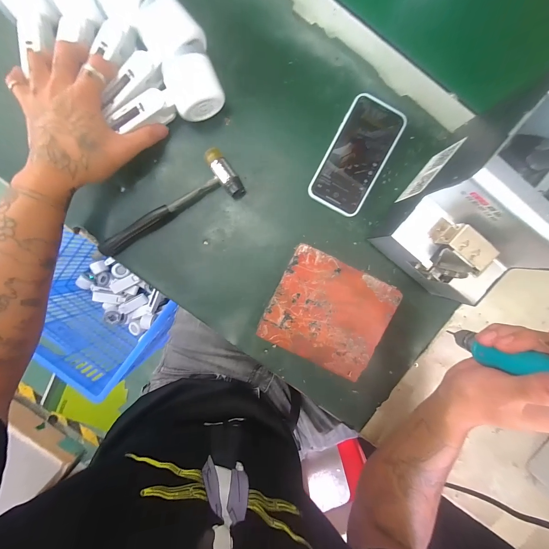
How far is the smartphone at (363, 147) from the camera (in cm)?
33.7
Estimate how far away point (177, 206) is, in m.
0.325
